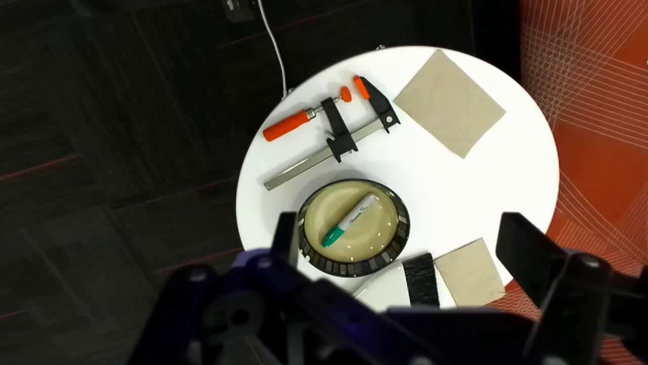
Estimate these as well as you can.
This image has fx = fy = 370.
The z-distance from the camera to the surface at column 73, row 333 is 1700 millimetres.
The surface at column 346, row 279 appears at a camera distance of 751 millimetres.
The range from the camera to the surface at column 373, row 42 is 1230 millimetres.
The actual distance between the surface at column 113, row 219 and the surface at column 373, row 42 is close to 1190 millimetres.
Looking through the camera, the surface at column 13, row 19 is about 1145 millimetres away.
